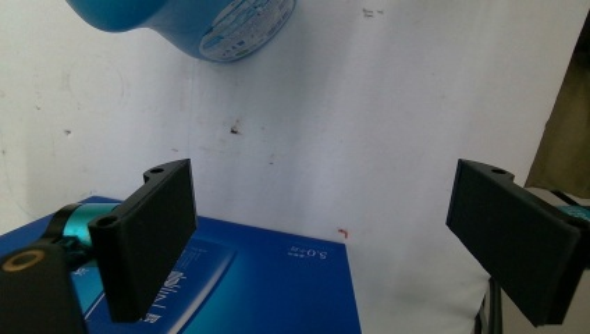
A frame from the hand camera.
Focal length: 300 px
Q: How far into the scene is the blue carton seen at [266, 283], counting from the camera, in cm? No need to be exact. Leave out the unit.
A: 20
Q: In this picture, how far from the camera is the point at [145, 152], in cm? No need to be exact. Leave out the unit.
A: 27
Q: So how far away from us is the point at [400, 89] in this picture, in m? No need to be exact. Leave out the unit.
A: 0.25
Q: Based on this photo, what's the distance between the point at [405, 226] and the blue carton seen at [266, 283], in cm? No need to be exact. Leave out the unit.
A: 14
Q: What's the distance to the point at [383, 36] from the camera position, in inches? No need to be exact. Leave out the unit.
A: 9
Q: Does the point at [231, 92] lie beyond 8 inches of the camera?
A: yes
